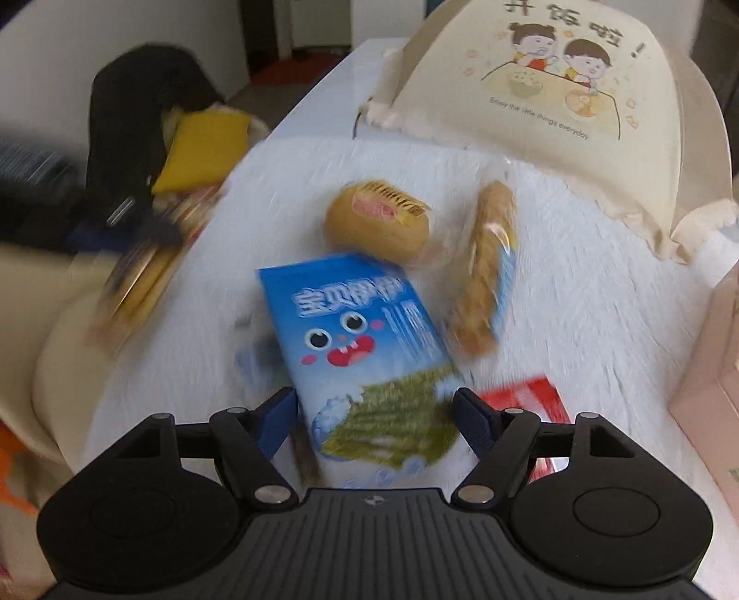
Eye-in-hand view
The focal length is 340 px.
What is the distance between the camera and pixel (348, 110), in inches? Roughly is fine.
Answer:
16 in
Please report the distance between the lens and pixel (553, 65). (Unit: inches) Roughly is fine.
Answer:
11 in
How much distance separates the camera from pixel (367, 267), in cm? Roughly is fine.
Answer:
21 cm
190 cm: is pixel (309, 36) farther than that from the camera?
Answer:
yes
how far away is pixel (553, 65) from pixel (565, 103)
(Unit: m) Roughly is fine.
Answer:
0.05 m
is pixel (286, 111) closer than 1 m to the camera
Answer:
no
